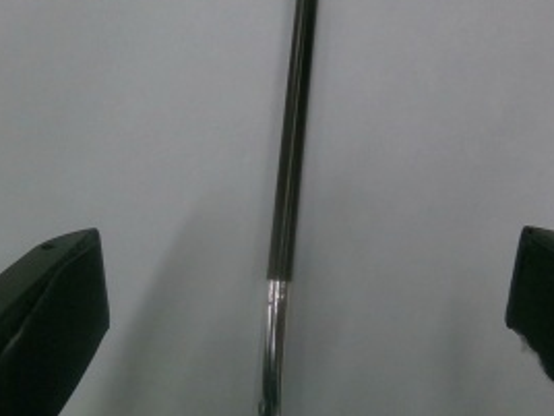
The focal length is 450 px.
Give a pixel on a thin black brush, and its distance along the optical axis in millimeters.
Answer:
(292, 156), 141 millimeters

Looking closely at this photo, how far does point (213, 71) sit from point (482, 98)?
0.090 metres

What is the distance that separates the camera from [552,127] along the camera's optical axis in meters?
0.155

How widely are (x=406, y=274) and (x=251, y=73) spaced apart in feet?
0.266

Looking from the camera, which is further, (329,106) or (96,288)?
(329,106)

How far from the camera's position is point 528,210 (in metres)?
0.149

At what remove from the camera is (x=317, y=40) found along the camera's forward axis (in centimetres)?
15.2

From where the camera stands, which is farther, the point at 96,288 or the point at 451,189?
the point at 451,189

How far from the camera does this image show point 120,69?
0.470 ft

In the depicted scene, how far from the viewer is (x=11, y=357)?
0.060 meters

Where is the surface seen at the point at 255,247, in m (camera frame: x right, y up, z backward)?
(-0.007, -0.012, -0.138)

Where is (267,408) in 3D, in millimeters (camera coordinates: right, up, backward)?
(-3, -59, -130)

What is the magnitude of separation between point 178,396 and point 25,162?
8.5 cm

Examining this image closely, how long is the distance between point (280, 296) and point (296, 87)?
66 millimetres

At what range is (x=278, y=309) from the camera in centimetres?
13.5

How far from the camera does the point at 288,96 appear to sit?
0.144 m

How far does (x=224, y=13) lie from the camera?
0.493ft
